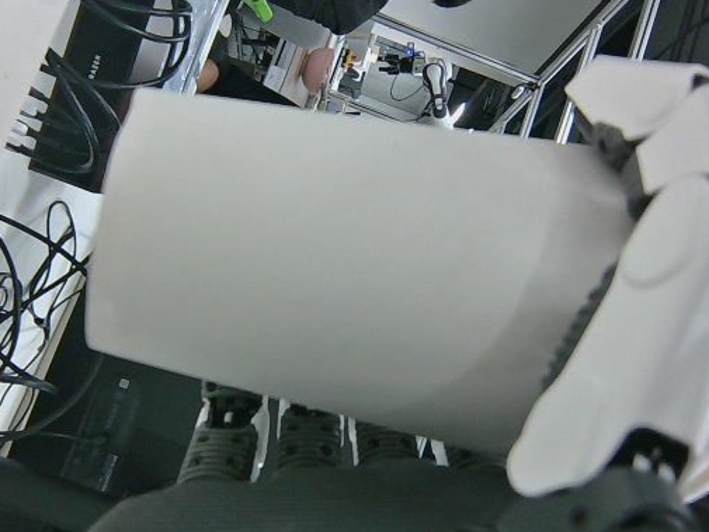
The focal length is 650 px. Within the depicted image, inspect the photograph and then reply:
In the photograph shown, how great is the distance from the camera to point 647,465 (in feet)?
0.25

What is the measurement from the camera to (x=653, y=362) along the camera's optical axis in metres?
0.08

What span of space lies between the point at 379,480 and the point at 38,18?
413mm

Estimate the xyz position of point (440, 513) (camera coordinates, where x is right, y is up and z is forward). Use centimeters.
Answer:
(1.2, -3.4, 8.9)

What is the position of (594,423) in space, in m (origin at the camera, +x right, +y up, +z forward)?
(0.029, -0.019, 0.079)

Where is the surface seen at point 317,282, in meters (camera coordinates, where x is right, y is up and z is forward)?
(-0.006, -0.003, 0.105)

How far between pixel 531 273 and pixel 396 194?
0.080ft

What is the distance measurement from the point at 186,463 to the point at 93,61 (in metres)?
0.59

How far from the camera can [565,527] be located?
0.246 feet

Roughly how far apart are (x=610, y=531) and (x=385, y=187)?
5.9cm

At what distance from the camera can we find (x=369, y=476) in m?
0.10

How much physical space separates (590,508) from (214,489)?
52 millimetres

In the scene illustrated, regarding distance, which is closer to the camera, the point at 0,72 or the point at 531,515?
the point at 531,515

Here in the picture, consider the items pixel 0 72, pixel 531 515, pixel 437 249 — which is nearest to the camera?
pixel 531 515

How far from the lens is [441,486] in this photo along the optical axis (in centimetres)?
9.6

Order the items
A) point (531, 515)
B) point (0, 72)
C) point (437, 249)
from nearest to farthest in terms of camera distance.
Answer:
point (531, 515), point (437, 249), point (0, 72)

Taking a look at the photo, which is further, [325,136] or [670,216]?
[325,136]

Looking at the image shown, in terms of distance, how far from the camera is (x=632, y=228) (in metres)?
0.10

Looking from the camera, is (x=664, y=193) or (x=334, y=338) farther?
(x=334, y=338)

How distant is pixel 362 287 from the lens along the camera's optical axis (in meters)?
0.10

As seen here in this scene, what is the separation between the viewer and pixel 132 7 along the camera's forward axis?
48.4cm

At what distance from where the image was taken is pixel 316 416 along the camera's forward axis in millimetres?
139

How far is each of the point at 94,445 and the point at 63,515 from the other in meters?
0.10
